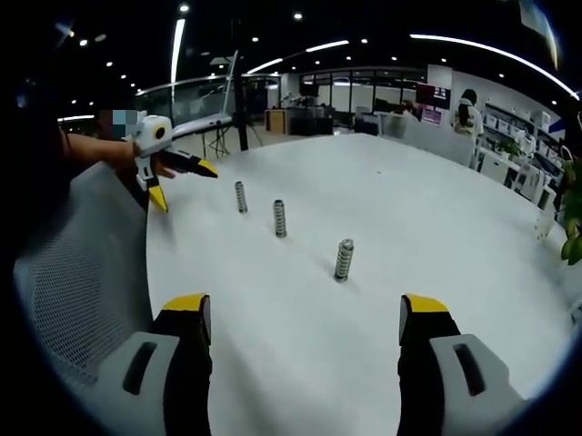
Q: Give me the depth of the point at column 329, row 109. Report lengths in cm. Number only.
A: 491
Q: Camera distance of the point at column 444, row 223 (cm)? Number only.
A: 31
Q: How far from the point at column 405, row 315 is the point at column 411, row 68 (cm)? Number only.
A: 551
Q: How do the point at column 340, row 359 and the point at column 386, row 143 compare, which is closer to the camera?
A: point at column 340, row 359
Q: Please compare the point at column 405, row 315 and the point at column 411, row 68 and say which is nearer to the camera.
A: point at column 405, row 315
Q: Report the depth value at the point at column 360, row 187. Report lengths in cm. Number only.
A: 44
